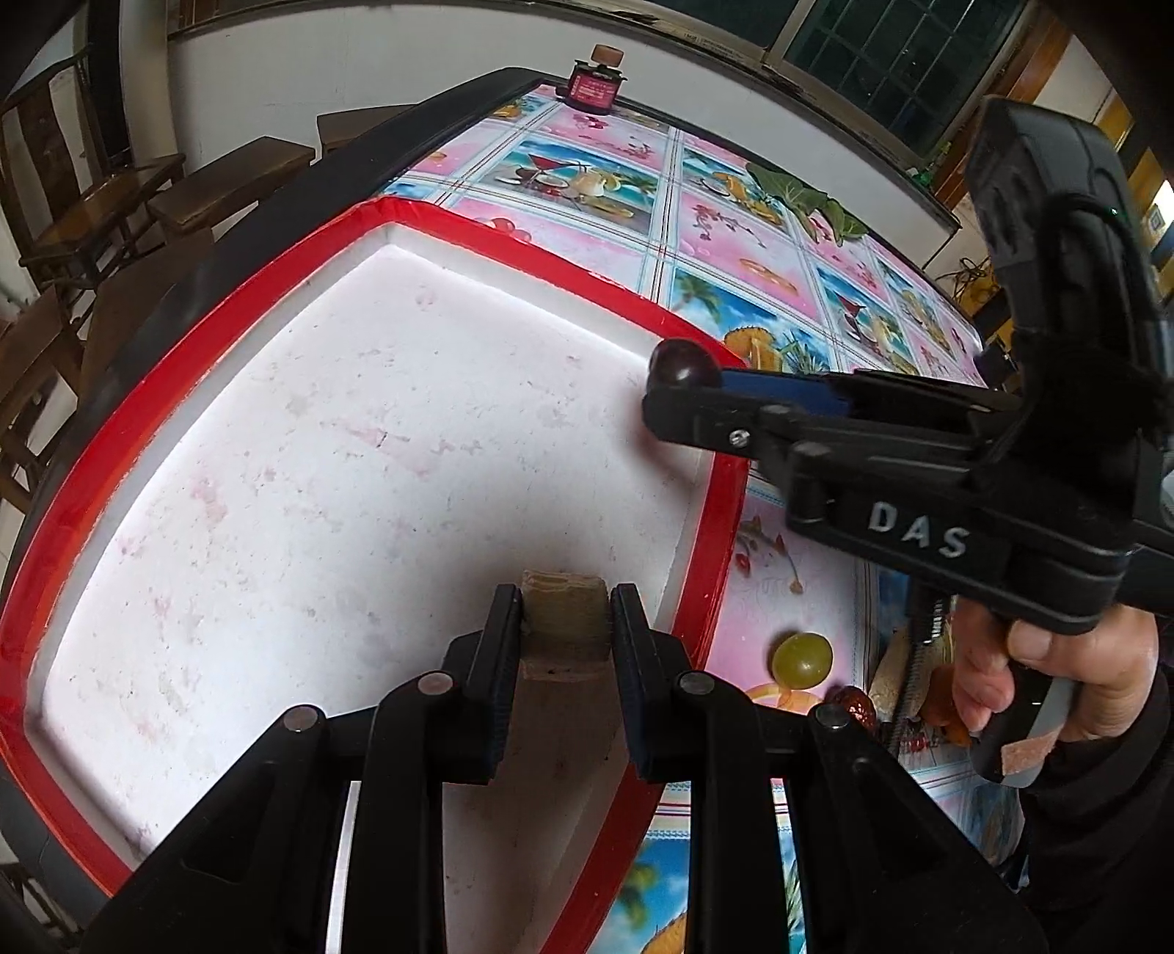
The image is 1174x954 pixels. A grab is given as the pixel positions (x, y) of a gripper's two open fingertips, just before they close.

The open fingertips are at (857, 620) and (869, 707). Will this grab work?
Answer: No

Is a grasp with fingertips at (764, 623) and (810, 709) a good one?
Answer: Yes

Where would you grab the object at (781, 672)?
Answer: [[784, 612], [795, 715]]

